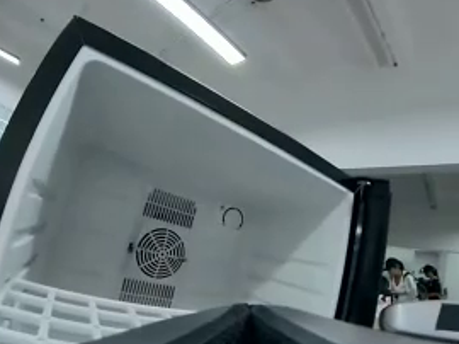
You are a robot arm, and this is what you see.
A gripper closing on the round fan grille seen at (158, 252) needs an opening of about 3.1 in.
Measured from the camera, the round fan grille seen at (158, 252) is 15.7 in away.
